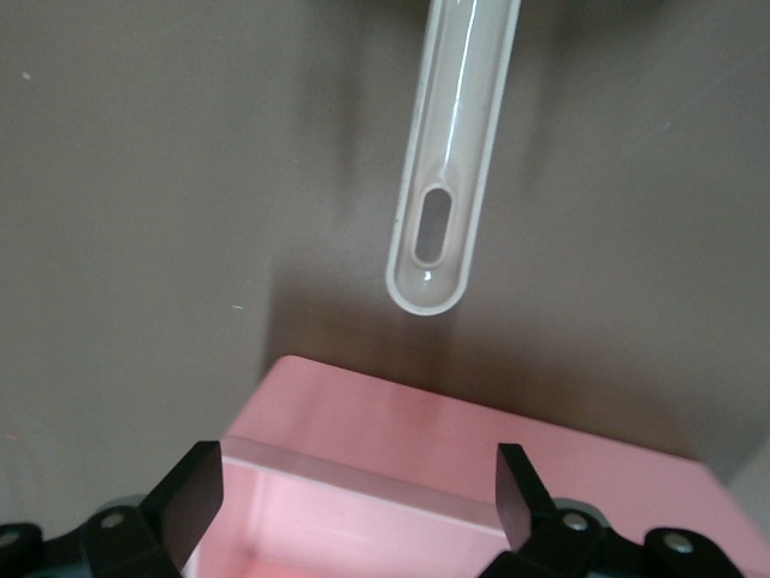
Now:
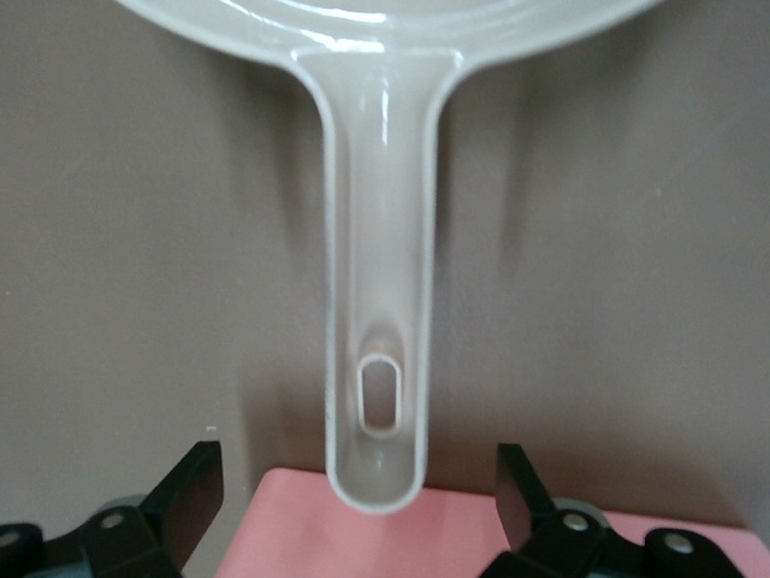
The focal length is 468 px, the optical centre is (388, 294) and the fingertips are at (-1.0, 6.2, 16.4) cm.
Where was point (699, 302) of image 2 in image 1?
[685, 232]
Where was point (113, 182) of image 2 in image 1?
[203, 48]
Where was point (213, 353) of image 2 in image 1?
[256, 231]
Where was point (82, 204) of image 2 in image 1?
[170, 66]
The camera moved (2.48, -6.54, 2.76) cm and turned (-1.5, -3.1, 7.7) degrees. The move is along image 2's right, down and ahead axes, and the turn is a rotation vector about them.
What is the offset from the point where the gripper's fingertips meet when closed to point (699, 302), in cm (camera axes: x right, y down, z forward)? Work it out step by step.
Match in image 1: (685, 232)
Lens distortion: small
Without the rotation = (685, 232) rotated by (1.5, 3.1, -7.7) degrees = (711, 174)
Disparity in y = 174 − 302 = -128 px
Pixels from centre = 174 − 294 = -120 px
Depth = (focal length × move down − pixels from centre × move ahead) ÷ disparity = (468 × (-6.54) − (-120) × 2.76) ÷ (-128) = (-3060.72 − (-331.2)) ÷ (-128) = -2729.52 ÷ (-128) = 21.3 cm
Right of the camera = (x − centre x) × depth ÷ focal length = (699 − 388) × 21.3 ÷ 468 = 14.2 cm
Down from the camera = (y − centre y) × depth ÷ focal length = (302 − 294) × 21.3 ÷ 468 = 0.4 cm
From the fingertips = (right, down, depth) − fingertips = (14.2, 0.4, 21.3) − (-1.0, 6.2, 16.4) = (15.2, -5.8, 4.9) cm
Between the fingers? no
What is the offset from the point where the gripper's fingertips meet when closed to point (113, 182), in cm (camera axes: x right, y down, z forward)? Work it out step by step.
Match in image 1: (203, 48)
Lens distortion: small
Without the rotation = (203, 48) rotated by (1.5, 3.1, -7.7) degrees = (198, 63)
Disparity in y = 63 − 182 = -119 px
Pixels from centre = 63 − 294 = -231 px
Depth = (focal length × move down − pixels from centre × move ahead) ÷ disparity = (468 × (-6.54) − (-231) × 2.76) ÷ (-119) = (-3060.72 − (-637.56)) ÷ (-119) = -2423.16 ÷ (-119) = 20.4 cm
Right of the camera ≈ -12.2 cm
Down from the camera ≈ -4.9 cm
From the fingertips = (right, down, depth) − fingertips = (-12.2, -4.9, 20.4) − (-1.0, 6.2, 16.4) = (-11.2, -11.1, 4.0) cm
Between the fingers? no
